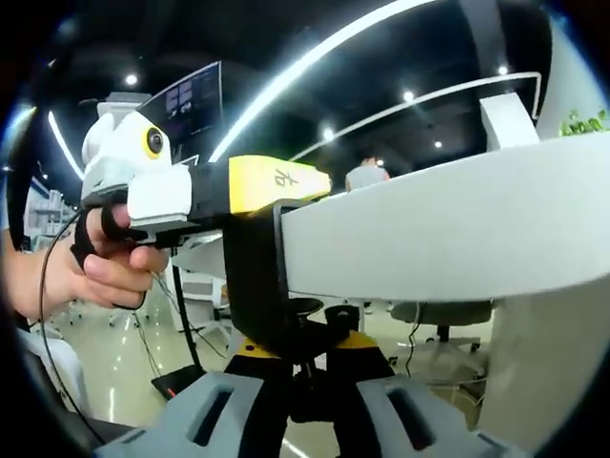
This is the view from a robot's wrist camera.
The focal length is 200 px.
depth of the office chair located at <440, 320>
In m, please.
0.685 m.

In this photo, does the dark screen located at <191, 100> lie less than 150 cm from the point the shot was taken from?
Yep.

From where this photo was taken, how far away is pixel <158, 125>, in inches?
26.8 in.

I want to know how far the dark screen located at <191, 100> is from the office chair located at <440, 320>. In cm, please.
148.1 cm.

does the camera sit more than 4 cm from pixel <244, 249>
Yep.

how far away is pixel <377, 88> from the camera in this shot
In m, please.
2.363 m.

